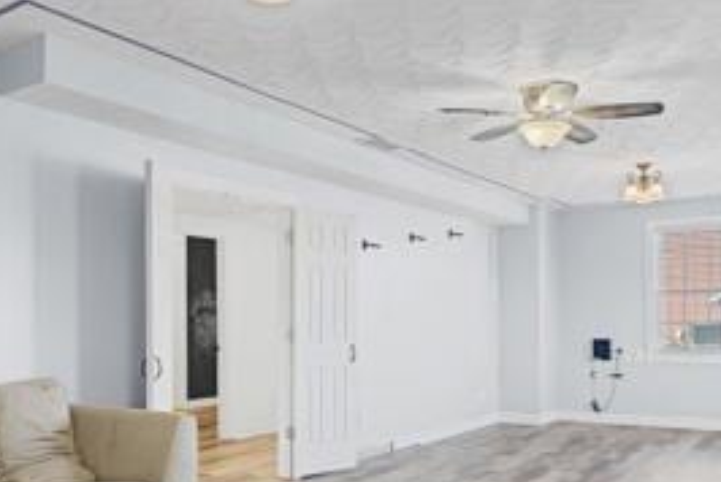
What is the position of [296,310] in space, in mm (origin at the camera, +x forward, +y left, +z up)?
(5932, 488, -547)

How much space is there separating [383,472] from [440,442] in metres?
1.69

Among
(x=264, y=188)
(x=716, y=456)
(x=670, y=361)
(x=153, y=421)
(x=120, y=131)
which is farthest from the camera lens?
(x=670, y=361)

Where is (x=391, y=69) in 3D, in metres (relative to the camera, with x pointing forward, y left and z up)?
(4.39, -0.17, 0.93)

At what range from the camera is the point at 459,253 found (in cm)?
862

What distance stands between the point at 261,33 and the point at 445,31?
0.90 metres

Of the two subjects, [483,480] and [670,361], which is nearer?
[483,480]

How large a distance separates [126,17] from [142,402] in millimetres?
2241

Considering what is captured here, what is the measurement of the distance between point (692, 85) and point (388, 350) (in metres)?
3.69

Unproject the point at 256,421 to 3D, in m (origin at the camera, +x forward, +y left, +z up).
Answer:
(8.11, 1.11, -1.94)

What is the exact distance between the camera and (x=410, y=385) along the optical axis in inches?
299

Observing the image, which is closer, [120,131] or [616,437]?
[120,131]

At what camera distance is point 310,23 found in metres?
3.83

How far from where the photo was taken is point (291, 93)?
4.86 metres

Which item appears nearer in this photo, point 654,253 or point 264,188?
point 264,188

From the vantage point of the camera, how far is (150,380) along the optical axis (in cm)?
443

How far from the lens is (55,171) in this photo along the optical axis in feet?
14.5

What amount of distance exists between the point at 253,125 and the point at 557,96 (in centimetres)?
192

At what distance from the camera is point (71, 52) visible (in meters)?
4.07

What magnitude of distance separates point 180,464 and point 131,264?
1.57m

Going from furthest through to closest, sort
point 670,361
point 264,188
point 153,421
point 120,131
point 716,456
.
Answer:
point 670,361 > point 716,456 > point 264,188 > point 120,131 > point 153,421

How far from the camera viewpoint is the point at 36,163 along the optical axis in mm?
4332

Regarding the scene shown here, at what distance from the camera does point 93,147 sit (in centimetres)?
463
